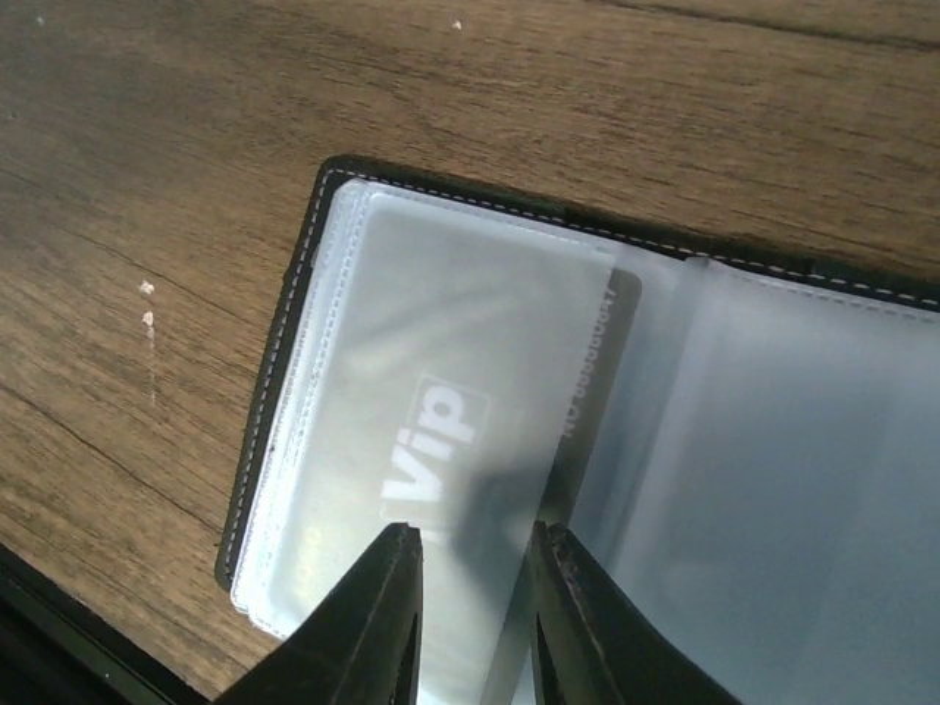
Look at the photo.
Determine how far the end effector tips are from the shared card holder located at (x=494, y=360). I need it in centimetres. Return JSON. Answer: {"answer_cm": 3.4}
